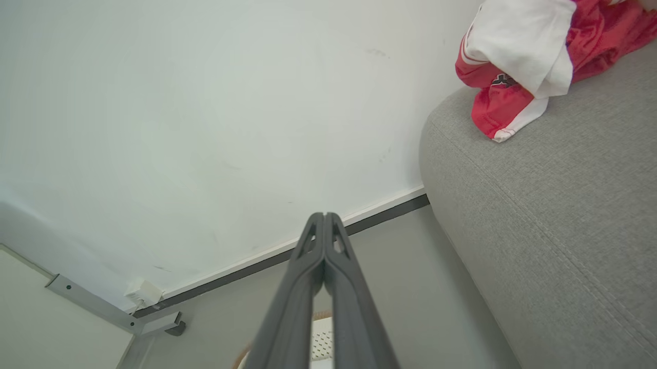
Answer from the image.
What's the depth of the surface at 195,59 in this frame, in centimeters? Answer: 49.3 cm
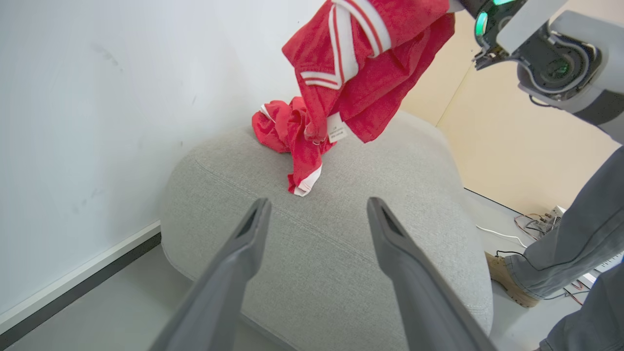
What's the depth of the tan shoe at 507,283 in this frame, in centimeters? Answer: 78.1 cm
